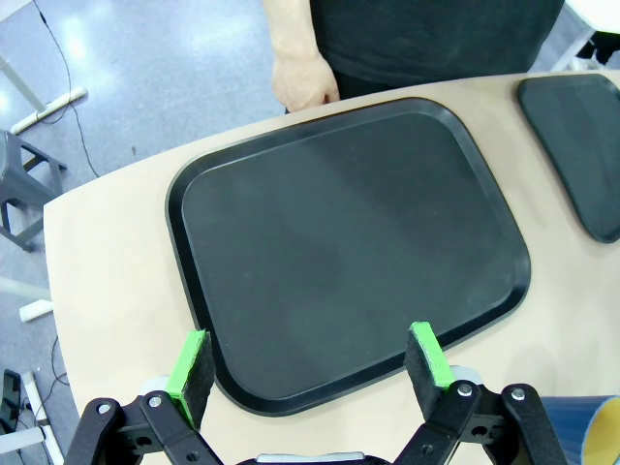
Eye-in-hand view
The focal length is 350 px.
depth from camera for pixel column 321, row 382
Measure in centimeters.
It's roughly 29.8 centimeters from the lens.
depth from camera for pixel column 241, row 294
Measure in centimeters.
It's roughly 31.6 centimeters from the lens.
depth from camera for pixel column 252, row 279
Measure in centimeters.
It's roughly 32.0 centimeters from the lens.
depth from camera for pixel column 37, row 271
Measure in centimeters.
It's roughly 117.8 centimeters from the lens.
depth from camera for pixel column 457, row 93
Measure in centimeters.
It's roughly 40.5 centimeters from the lens.
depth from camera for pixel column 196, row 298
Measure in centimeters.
It's roughly 30.5 centimeters from the lens.
